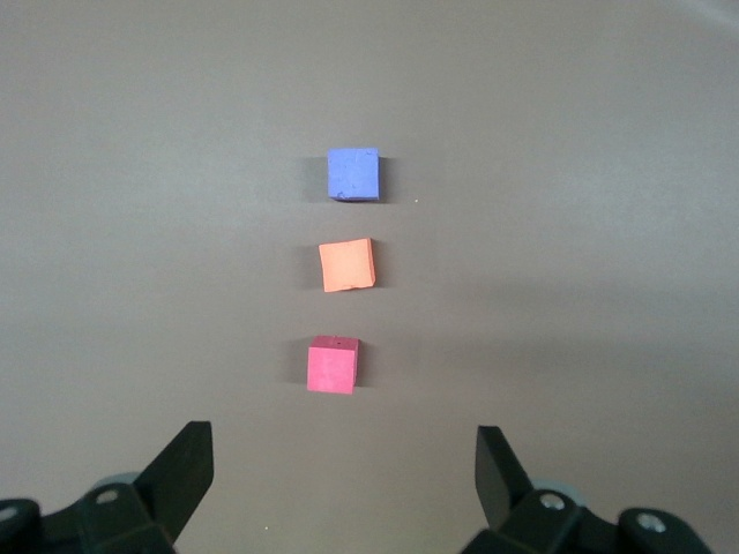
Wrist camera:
Prompt: If the photo were a map with north at the top, would the pinkish-red cube seen at column 331, row 366 be north of the purple-blue cube seen at column 355, row 174?
A. yes B. no
Response: B. no

Prompt: Sorting by position in the frame with the highest in the image listed first, which of the purple-blue cube seen at column 355, row 174 or the pinkish-red cube seen at column 331, row 366 comes first?
A. the purple-blue cube B. the pinkish-red cube
Response: A. the purple-blue cube

